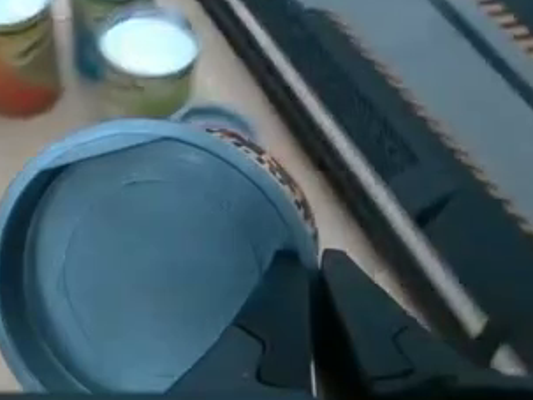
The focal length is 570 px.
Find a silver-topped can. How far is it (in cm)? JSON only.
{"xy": [146, 37], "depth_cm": 40.5}
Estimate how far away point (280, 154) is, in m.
0.55
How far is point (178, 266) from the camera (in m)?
0.12
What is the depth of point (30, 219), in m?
0.12
